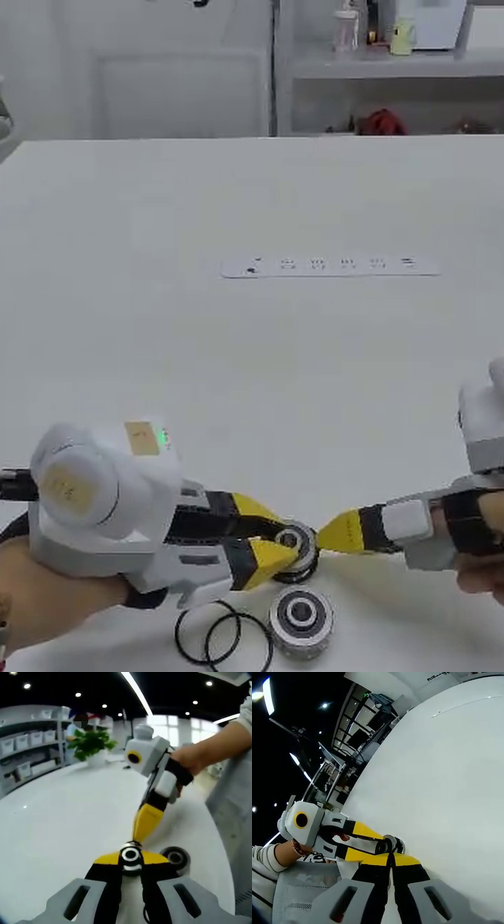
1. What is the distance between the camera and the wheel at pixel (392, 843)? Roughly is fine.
5 inches.
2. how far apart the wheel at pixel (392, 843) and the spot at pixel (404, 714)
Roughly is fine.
96 inches.
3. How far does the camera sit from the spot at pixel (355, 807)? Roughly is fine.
16 inches.
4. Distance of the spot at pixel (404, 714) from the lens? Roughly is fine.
69 inches.
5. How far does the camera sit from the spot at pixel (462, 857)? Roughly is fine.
3 inches.
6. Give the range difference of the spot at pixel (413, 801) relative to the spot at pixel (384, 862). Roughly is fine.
3 inches.
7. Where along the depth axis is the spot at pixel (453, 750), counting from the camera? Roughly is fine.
6 inches.
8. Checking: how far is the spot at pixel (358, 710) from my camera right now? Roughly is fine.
116 inches.
